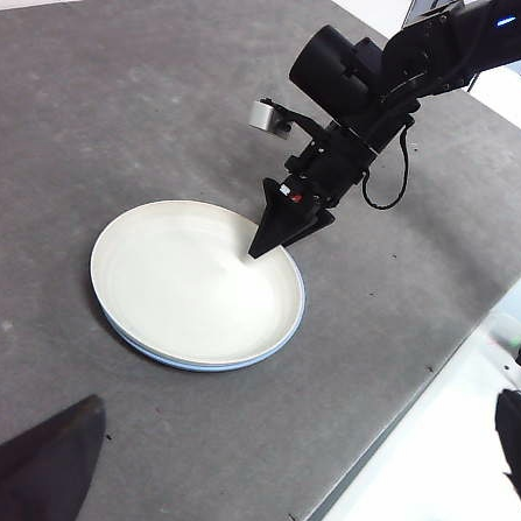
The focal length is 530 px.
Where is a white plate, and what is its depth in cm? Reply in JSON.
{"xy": [181, 290], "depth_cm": 52.0}
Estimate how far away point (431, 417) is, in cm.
51.8
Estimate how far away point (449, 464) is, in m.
0.489
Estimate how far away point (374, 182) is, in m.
0.753
